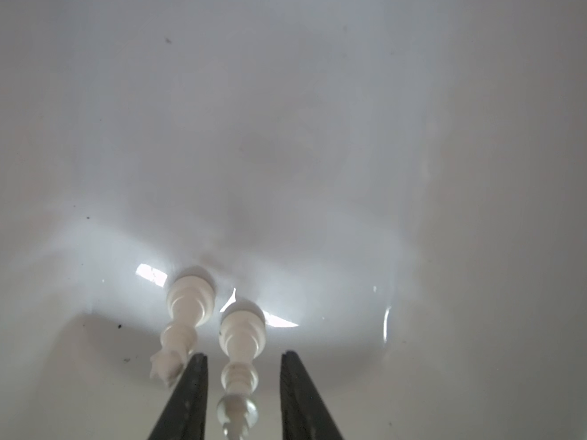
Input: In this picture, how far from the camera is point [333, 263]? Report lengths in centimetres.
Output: Along the camera's viewing axis, point [333, 263] is 12.8 centimetres out.
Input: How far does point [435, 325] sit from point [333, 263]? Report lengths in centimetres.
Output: The straight-line distance between point [333, 263] and point [435, 325] is 4.0 centimetres.
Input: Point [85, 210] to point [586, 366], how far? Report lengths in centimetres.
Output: Straight-line distance, point [85, 210] to point [586, 366]: 15.0 centimetres.
